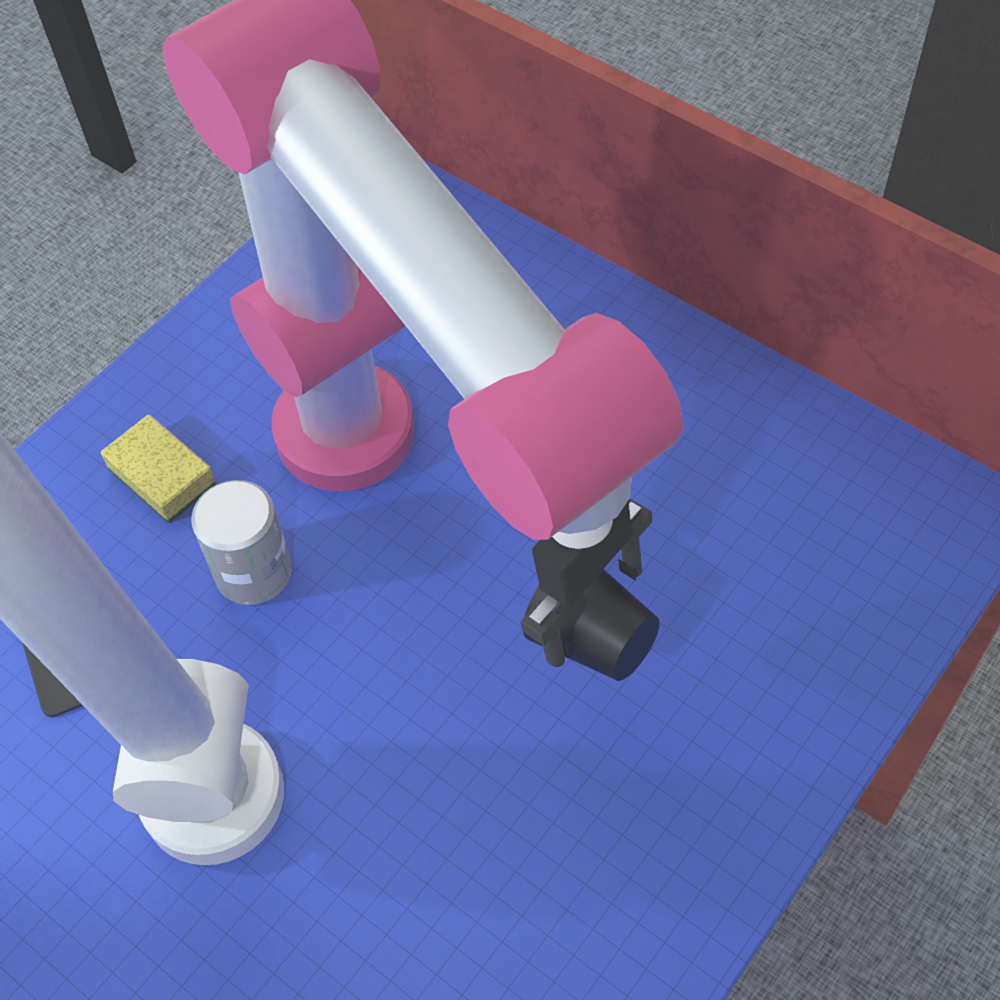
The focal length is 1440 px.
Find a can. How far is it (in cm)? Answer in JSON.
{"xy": [242, 542], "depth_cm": 127.0}
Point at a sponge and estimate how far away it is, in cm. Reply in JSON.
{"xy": [158, 468], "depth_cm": 140.7}
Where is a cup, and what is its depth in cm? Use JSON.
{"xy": [605, 628], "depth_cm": 115.0}
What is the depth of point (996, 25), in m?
2.239
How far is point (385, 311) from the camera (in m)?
1.276
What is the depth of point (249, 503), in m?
1.290
